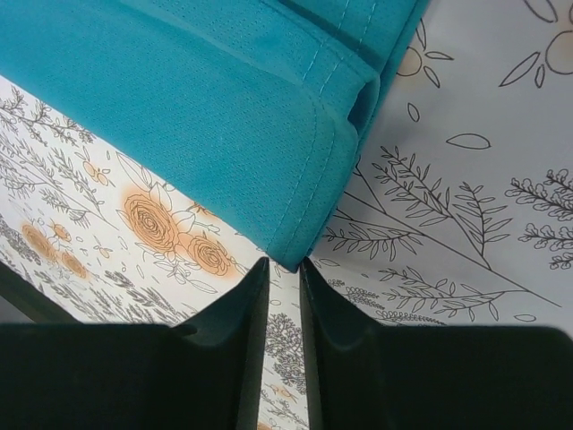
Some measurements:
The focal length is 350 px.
- Quick one: point (x=276, y=376) or point (x=372, y=315), which is farther out from the camera? Use a full sentence.
- For point (x=372, y=315) versus point (x=276, y=376), the deeper object is point (x=276, y=376).
- Would you say point (x=214, y=89) lies more than 60 mm from where the camera is?
- Yes
- the depth at point (x=350, y=152)? No need to be exact. Use a full sentence.
- The z-distance from the camera to point (x=350, y=152) is 107 mm.
- Is point (x=434, y=209) farther from the camera than point (x=128, y=312), or is it the other way around? Use a full sentence.
- Comparing point (x=128, y=312) and point (x=434, y=209), the more distant object is point (x=128, y=312).
- Where along the depth axis is point (x=172, y=200), counting from the camera? No need to be exact. Use a full sentence.
- The image puts point (x=172, y=200) at a depth of 182 mm.
- what is distance between point (x=372, y=315) and point (x=172, y=200)
No need to be exact. Use a full sentence.
- Going straight from point (x=372, y=315) to point (x=172, y=200) covers 115 mm.
